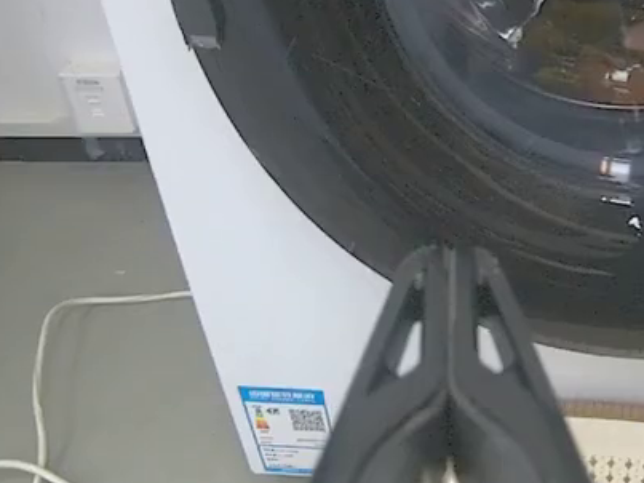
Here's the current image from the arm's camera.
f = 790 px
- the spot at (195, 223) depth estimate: 0.531 metres
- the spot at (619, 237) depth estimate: 0.422 metres
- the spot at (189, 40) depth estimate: 0.408 metres
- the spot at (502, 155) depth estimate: 0.449 metres
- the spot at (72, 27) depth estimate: 1.136 metres
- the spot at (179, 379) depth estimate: 0.853 metres
